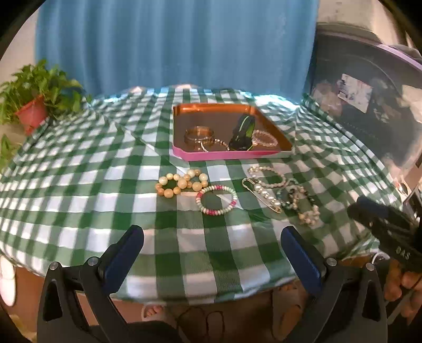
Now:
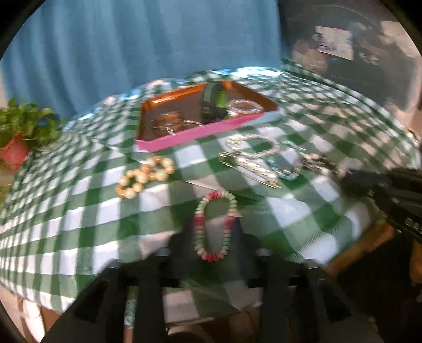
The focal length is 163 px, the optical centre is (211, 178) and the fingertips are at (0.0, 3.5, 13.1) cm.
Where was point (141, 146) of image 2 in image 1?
[176, 152]
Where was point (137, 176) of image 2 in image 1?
[179, 182]
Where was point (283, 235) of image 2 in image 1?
[277, 245]
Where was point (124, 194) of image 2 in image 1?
[163, 192]
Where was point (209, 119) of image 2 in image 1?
[237, 145]
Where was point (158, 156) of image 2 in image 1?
[196, 169]
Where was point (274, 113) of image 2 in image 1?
[287, 152]
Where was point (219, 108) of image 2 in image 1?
[246, 138]
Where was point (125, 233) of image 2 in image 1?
[162, 224]
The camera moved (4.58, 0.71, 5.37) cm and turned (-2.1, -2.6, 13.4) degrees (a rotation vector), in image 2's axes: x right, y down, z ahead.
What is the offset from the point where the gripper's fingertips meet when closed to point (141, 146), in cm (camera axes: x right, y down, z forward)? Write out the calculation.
Same point in image 1: (176, 152)
Lens distortion: too large to triangulate
Estimated depth ≈ 21.3 cm
Right of the camera ≈ -10.0 cm
Down from the camera ≈ -4.5 cm
Offset = (right, down, depth) − fingertips = (-10.0, -4.5, 21.3) − (0.0, 3.5, 13.1) = (-10.0, -8.0, 8.2) cm
If I closed now, would that point be between the fingertips? no
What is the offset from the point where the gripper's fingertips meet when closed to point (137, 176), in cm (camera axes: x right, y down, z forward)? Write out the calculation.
Same point in image 1: (179, 182)
Lens distortion: too large to triangulate
Estimated depth ≈ 16.3 cm
Right of the camera ≈ -8.0 cm
Down from the camera ≈ -0.2 cm
Offset = (right, down, depth) − fingertips = (-8.0, -0.2, 16.3) − (0.0, 3.5, 13.1) = (-8.0, -3.7, 3.2) cm
If I closed now, would that point be between the fingertips? no
